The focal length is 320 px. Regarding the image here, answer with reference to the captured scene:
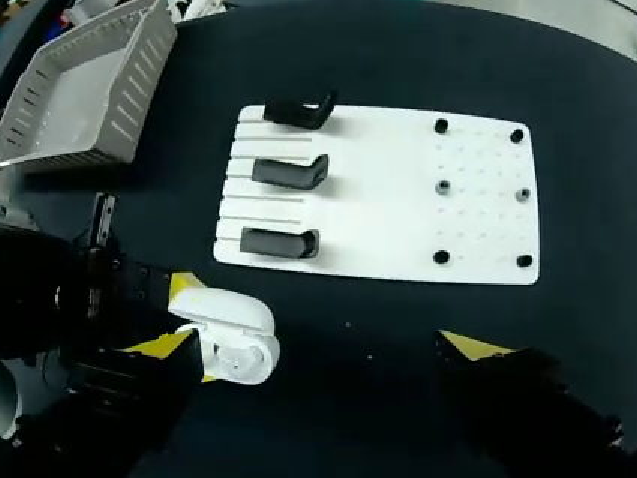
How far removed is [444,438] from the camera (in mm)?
234

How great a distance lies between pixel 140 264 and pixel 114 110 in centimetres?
23.1

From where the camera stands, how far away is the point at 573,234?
0.790ft

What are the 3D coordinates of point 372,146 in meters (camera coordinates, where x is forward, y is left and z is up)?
(0.276, -0.049, 0.084)

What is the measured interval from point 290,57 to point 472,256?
0.939 ft

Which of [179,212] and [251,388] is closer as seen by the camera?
[251,388]

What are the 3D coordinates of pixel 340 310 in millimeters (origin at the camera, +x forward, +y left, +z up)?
(267, -19, -62)

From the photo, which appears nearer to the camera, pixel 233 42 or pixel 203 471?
pixel 203 471

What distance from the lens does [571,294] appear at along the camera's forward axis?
23.3 cm

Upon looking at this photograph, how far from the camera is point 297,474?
0.247 meters

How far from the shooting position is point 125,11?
30.4cm

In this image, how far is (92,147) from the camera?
0.818 ft

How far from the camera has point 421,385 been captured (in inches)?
9.69

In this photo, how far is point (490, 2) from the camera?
1.132 m

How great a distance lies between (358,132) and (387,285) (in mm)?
141

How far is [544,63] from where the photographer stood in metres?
0.270

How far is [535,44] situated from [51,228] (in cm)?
71.3

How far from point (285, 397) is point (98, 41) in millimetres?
581

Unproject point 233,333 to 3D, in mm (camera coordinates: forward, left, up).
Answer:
(135, 38, -43)

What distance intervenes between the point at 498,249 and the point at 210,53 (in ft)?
1.309

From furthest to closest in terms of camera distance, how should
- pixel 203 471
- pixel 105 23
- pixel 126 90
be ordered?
pixel 105 23 → pixel 126 90 → pixel 203 471

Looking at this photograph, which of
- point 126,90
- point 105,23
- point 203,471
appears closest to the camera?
point 203,471

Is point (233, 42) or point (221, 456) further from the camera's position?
point (233, 42)
